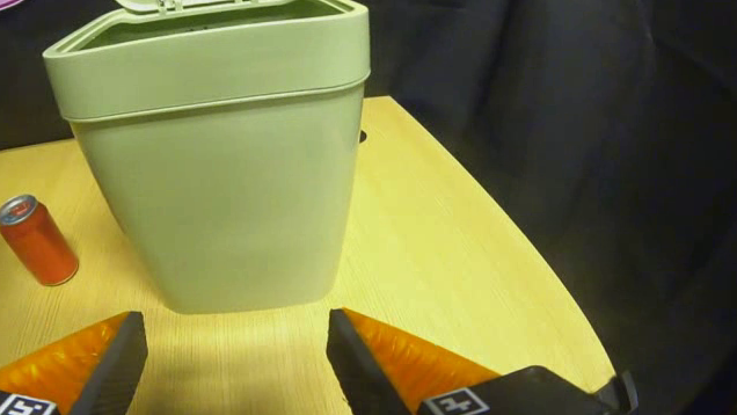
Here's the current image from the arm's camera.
The spot at pixel <53, 368> appears at a camera distance of 74 millimetres.
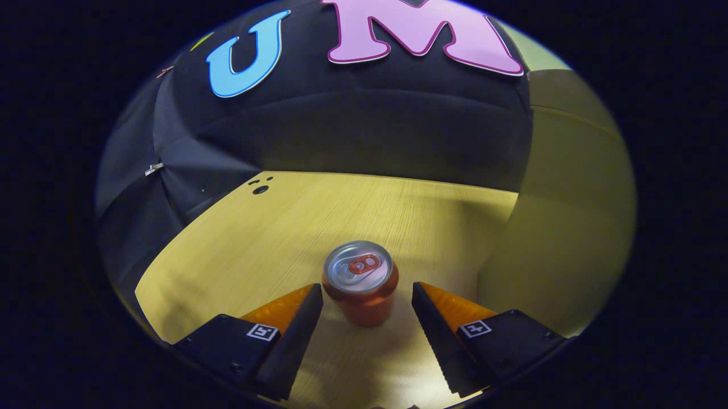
The spot at pixel <277, 83> appears at a camera distance of 276 millimetres.
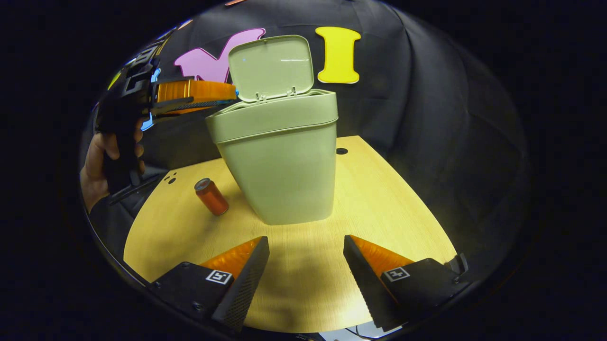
The spot at pixel <388, 256> appears at a camera distance of 89 millimetres.
